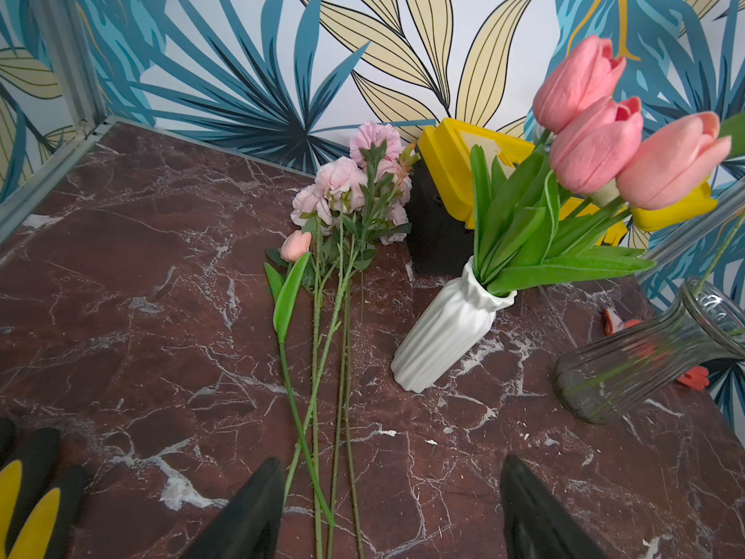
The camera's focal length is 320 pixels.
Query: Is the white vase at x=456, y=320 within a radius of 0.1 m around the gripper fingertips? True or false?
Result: False.
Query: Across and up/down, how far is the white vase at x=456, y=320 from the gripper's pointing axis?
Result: 0.062 m right; 0.076 m down.
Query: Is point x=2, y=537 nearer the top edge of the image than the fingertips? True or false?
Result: False.
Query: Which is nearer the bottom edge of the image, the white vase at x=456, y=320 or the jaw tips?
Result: The jaw tips.
